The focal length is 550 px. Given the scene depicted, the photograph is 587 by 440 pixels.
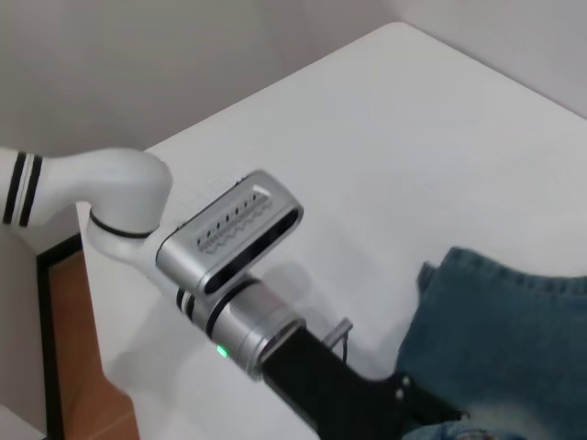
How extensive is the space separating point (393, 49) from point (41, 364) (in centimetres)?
124.2

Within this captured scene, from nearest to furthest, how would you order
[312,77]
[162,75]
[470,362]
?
[470,362] → [312,77] → [162,75]

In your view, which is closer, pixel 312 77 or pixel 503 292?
pixel 503 292

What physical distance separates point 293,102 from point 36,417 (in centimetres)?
103.8

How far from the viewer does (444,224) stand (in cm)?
57.2

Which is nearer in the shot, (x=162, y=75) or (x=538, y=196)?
(x=538, y=196)

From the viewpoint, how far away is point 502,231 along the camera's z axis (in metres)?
0.543

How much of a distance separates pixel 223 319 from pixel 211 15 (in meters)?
0.951

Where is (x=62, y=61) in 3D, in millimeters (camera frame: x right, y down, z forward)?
(-503, -339, 1189)

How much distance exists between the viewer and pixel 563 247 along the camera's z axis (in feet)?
1.667

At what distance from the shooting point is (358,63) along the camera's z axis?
85.1 centimetres

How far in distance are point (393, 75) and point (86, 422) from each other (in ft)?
3.787

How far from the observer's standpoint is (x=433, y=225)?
57.5cm

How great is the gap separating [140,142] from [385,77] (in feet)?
2.553

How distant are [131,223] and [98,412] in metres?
1.161

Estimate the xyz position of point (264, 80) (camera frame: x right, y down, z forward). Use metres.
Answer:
(-0.086, -0.344, 1.355)

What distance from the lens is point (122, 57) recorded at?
3.990 ft

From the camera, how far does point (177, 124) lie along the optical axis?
1.366 meters

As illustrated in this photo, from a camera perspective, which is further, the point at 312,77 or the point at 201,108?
the point at 201,108

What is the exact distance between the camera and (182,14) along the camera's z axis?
1.179 metres

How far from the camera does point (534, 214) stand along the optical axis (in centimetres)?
54.5

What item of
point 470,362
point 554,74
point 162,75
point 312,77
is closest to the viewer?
point 470,362

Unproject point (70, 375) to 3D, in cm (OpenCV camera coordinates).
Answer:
(-63.0, 42.3, 153.8)
